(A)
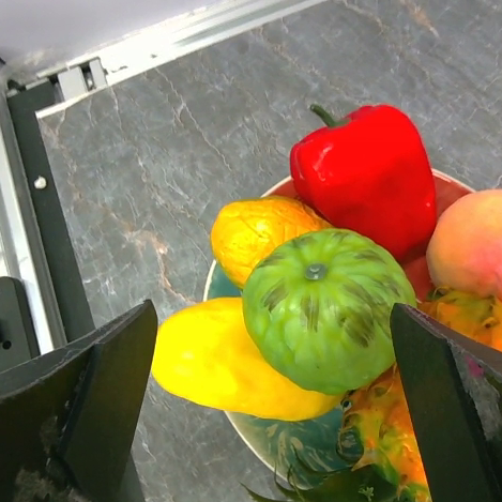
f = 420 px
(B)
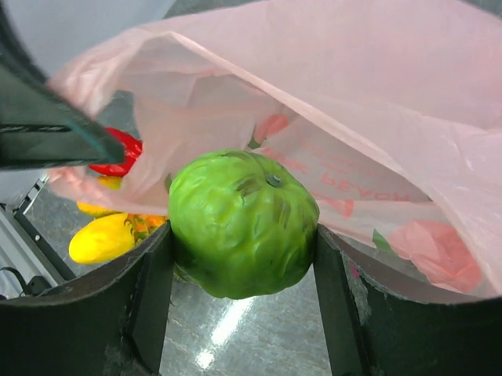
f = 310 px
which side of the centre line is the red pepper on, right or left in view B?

left

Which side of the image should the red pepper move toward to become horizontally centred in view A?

left

